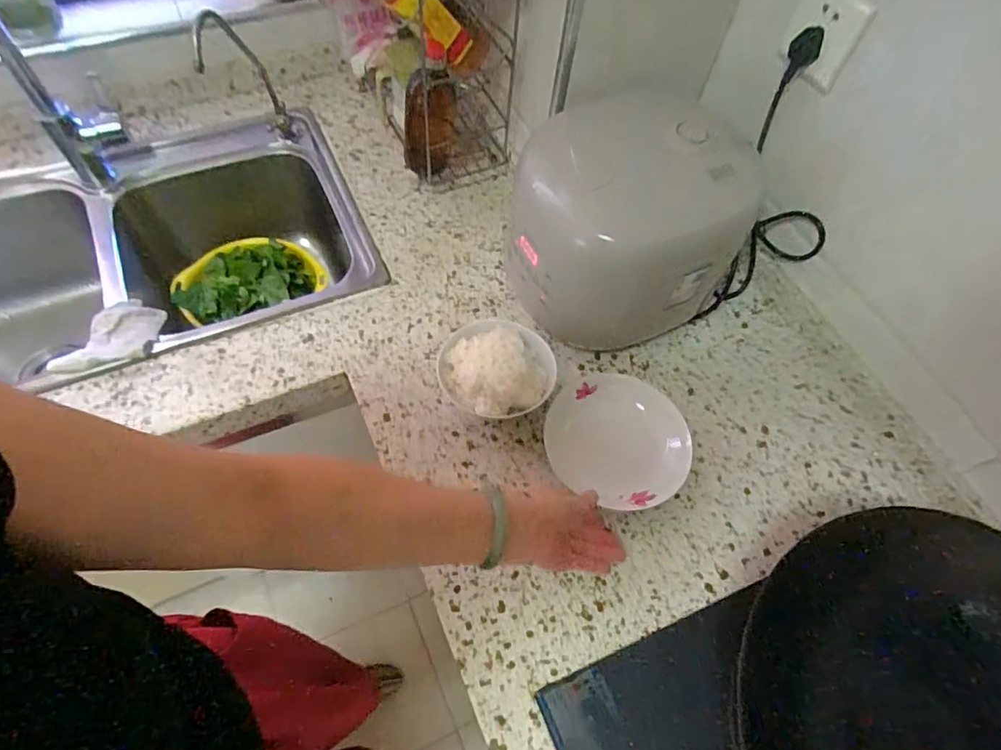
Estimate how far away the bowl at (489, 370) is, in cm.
63.7
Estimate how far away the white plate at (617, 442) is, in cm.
62.8
